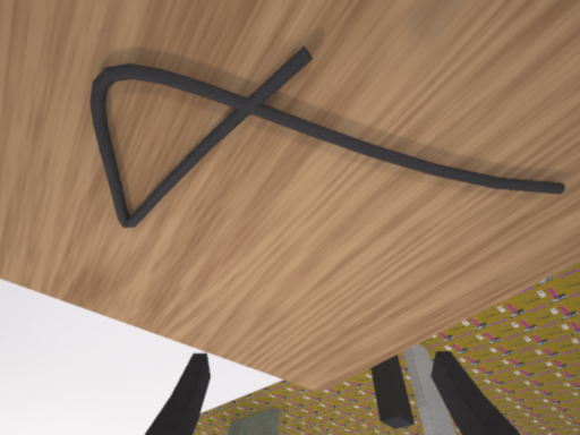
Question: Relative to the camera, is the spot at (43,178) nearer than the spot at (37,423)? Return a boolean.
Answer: True

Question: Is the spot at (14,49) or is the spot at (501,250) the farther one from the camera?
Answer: spot at (501,250)

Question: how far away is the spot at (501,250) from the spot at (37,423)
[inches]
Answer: 21.8

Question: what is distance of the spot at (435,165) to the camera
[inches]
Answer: 5.4

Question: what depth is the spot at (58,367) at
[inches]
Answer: 11.3

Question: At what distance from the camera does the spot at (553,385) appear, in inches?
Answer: 79.3

